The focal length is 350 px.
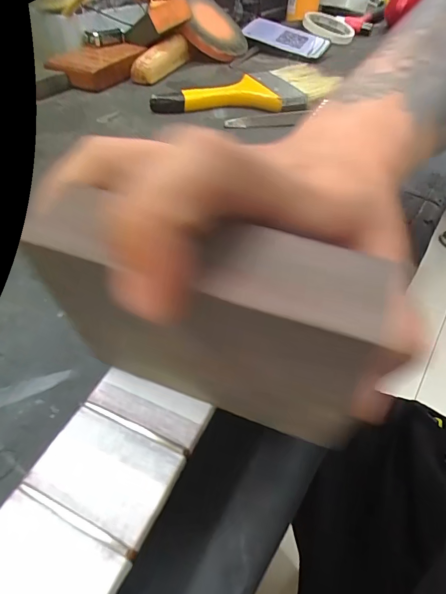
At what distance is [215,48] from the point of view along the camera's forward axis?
1.802 ft

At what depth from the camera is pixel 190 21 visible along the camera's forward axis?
52.2 centimetres

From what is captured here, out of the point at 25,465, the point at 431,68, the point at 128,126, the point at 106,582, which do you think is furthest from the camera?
the point at 128,126

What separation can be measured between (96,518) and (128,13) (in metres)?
0.671

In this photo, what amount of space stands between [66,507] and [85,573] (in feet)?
0.066

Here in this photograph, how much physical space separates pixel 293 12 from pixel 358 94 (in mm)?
864

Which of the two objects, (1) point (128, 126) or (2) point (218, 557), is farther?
(1) point (128, 126)

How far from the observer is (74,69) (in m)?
0.439

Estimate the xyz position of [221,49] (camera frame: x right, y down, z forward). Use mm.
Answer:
(-3, -384, 551)

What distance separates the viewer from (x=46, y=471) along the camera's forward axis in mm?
122

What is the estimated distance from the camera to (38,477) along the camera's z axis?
0.396 ft

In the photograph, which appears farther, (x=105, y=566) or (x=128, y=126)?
(x=128, y=126)

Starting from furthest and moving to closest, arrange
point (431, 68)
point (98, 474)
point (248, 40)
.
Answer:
point (248, 40)
point (431, 68)
point (98, 474)

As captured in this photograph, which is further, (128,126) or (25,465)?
(128,126)

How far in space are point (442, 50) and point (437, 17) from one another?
0.027 meters

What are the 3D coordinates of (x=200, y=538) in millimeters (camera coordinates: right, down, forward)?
(-8, 89, 131)

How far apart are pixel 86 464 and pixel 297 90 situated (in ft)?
1.470

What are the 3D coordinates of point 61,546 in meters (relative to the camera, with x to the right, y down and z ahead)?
(-0.048, 0.075, 0.106)

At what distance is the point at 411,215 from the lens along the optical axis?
11.39 inches

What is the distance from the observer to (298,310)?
0.078m

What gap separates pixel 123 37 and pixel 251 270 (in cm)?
58.1

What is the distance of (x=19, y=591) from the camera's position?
0.099 meters

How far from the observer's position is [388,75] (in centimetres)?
17.6
